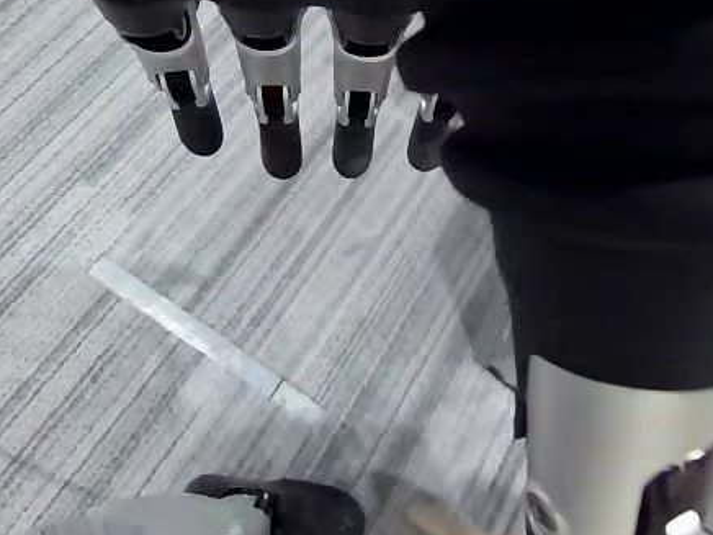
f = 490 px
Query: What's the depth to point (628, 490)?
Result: approx. 90 millimeters
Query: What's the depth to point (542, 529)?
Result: approx. 115 millimeters
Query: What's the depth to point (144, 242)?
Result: approx. 598 millimeters
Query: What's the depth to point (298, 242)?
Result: approx. 630 millimeters
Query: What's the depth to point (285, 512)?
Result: approx. 532 millimeters
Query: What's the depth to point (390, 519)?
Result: approx. 568 millimeters
